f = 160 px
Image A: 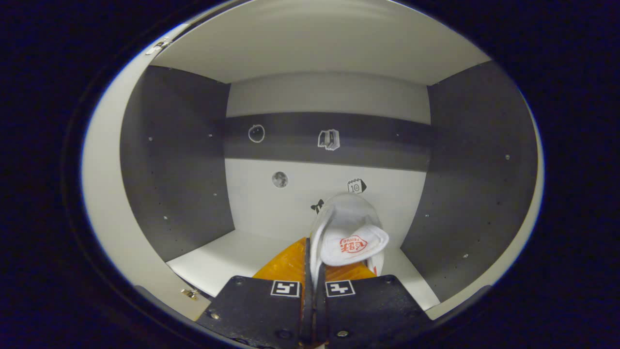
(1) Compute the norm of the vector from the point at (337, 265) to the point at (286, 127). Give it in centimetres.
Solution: approx 30.4 centimeters
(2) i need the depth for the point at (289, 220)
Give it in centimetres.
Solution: It's 37.1 centimeters away.
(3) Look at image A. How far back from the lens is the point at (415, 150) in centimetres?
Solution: I'd say 27.8 centimeters.
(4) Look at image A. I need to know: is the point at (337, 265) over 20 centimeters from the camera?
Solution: No.
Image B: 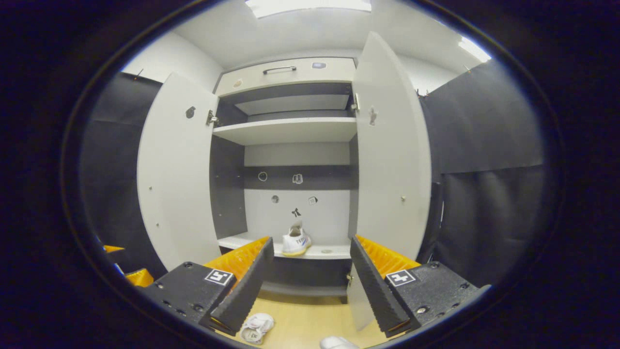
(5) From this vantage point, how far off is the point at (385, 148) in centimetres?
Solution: It's roughly 22.7 centimeters from the lens.
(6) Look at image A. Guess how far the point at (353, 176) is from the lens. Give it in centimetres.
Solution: Close to 31.7 centimeters.
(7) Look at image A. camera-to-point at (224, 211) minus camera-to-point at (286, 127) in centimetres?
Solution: It's 5.1 centimeters farther away.
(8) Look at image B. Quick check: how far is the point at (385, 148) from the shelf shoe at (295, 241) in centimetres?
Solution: Best guess: 34.8 centimeters.
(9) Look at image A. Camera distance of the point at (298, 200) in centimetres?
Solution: The camera is 35.2 centimeters from the point at (298, 200).
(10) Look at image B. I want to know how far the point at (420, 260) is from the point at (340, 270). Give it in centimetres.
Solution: ~84.6 centimeters
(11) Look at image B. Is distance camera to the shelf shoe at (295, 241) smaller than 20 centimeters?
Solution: No.
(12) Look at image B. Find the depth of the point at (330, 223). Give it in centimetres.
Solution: Looks like 66.7 centimeters.
